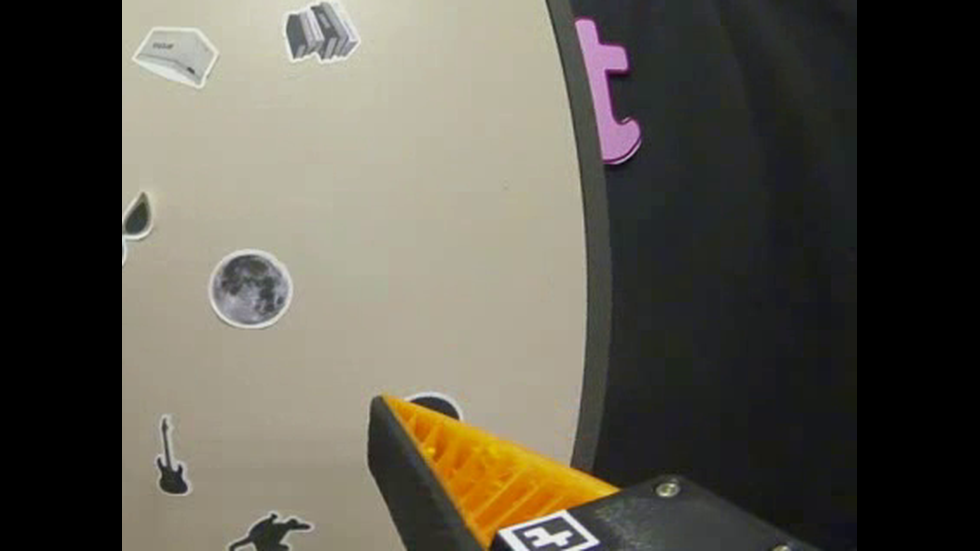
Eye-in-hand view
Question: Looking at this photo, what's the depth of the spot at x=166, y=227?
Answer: approx. 24.9 cm

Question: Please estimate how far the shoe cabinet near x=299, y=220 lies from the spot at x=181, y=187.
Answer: approx. 6.4 cm

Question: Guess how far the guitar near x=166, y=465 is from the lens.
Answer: approx. 25.5 cm

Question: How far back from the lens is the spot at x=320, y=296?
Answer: approx. 27.4 cm

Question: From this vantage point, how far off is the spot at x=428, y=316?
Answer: approx. 29.0 cm

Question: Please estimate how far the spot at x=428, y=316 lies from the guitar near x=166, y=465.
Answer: approx. 16.7 cm

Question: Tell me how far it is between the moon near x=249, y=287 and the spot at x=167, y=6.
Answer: approx. 18.7 cm

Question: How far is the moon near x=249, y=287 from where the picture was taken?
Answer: approx. 26.3 cm

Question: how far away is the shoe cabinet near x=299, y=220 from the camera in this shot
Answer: approx. 26.9 cm

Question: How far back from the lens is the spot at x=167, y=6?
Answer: approx. 23.9 cm

